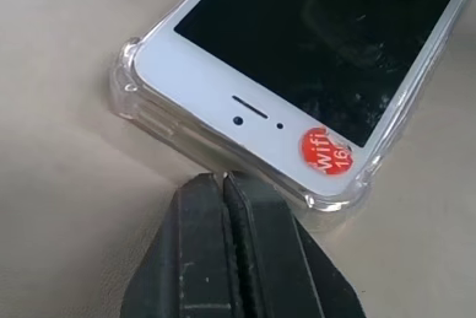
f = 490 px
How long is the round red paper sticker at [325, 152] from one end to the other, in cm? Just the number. 1.2
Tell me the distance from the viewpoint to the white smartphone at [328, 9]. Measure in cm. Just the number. 12.0
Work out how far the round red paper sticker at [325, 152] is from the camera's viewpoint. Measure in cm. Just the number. 10.1
